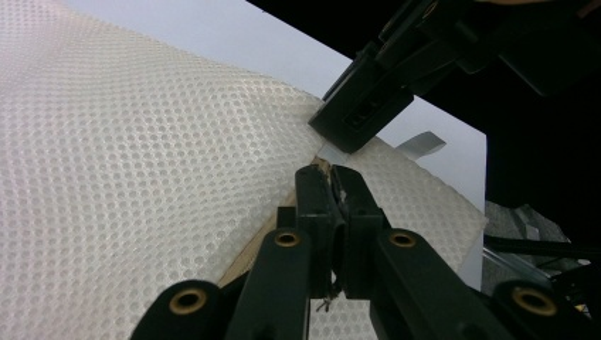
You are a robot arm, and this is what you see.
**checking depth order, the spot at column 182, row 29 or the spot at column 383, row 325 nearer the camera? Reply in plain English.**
It looks like the spot at column 383, row 325 is nearer.

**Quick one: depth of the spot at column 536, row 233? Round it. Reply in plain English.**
Looks like 1.09 m.

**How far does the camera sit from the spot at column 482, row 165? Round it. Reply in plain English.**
I'd estimate 0.25 m.

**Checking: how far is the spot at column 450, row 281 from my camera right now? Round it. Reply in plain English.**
It's about 0.06 m away.

